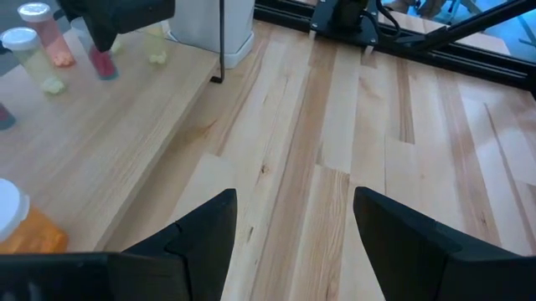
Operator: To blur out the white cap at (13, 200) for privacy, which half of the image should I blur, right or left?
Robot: left
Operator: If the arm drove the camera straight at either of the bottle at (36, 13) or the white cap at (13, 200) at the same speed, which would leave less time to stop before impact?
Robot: the white cap
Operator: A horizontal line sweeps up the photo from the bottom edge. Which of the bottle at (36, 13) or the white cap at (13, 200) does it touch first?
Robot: the white cap
